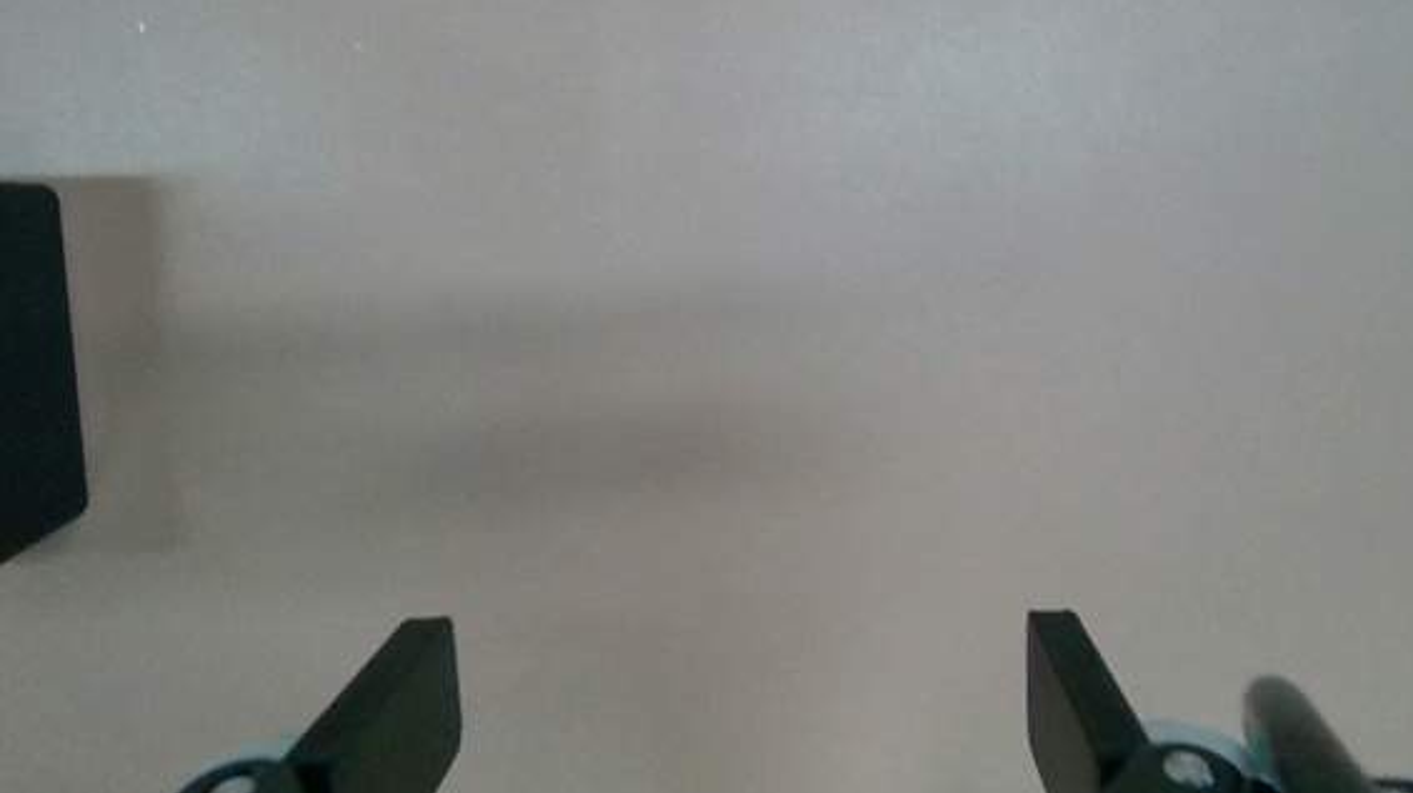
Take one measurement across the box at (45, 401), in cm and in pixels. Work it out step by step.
Actual size: about 22.0 cm
Edge pixels: (45, 186), (45, 536)
Size in pixels = 536 - 186 = 350 px
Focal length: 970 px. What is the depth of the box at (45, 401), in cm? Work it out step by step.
Depth = focal length * actual size / size in pixels = 970 * 22.0 / 350 = 61.0 cm
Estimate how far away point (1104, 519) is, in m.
0.637
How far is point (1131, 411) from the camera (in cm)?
63.0
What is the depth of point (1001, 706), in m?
0.651
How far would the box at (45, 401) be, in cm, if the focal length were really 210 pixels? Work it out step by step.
Depth = focal length * actual size / size in pixels = 210 * 22.0 / 350 = 13.2 cm
